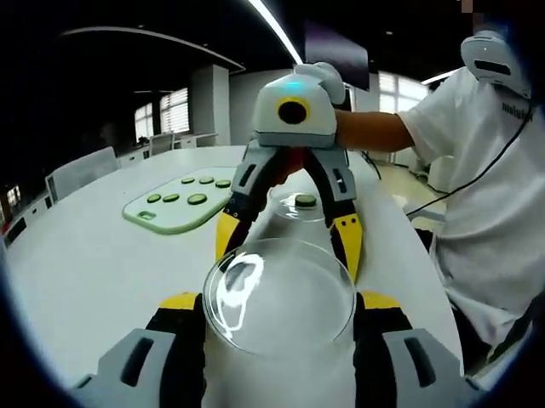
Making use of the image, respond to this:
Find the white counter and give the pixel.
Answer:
(85,263)

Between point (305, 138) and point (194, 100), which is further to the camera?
point (194, 100)

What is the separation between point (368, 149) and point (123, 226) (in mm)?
397

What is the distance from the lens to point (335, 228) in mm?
138

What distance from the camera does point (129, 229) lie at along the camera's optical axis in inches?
7.58

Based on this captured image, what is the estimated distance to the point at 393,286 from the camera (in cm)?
11.9

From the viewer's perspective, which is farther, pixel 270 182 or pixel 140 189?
pixel 140 189

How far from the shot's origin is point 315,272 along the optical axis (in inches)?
5.34

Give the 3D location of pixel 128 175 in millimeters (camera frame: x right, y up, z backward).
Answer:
(-586, 123, -514)

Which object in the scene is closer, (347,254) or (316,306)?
(316,306)

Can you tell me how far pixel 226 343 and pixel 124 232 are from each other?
21.8 cm

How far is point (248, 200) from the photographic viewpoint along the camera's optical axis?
15.8 centimetres

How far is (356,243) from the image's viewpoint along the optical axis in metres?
0.131

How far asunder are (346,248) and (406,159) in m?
5.026

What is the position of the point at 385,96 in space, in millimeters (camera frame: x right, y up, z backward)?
(2745, 2833, -3351)

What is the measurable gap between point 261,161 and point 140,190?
1.155 feet

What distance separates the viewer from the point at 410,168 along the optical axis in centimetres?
350.7

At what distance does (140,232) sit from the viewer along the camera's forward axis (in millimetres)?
190
